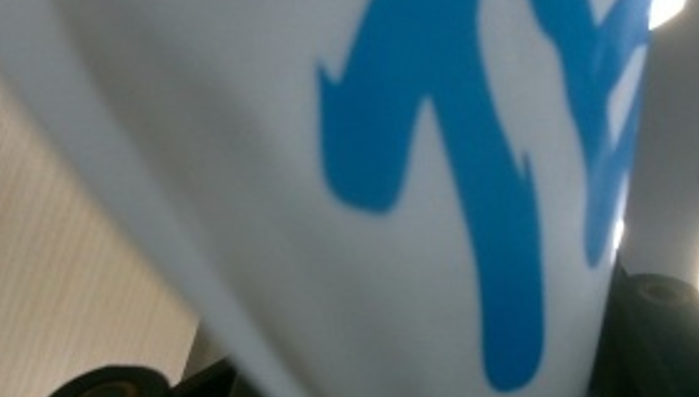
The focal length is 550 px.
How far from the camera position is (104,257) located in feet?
1.01

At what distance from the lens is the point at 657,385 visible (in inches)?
2.32

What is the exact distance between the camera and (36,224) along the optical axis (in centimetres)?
23.8

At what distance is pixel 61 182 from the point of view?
24.4cm

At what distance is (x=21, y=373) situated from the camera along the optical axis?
264 millimetres

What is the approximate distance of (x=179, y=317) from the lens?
480mm

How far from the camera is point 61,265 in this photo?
0.27m

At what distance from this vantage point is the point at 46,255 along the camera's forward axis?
0.828ft

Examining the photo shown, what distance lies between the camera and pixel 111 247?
12.38 inches
